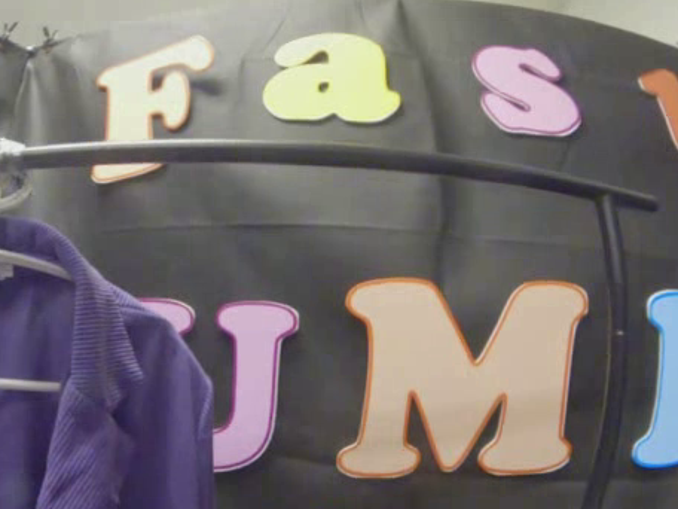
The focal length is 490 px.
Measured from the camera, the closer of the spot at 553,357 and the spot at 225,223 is the spot at 553,357.
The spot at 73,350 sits 269 mm from the camera.
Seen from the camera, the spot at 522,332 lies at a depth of 626 mm.
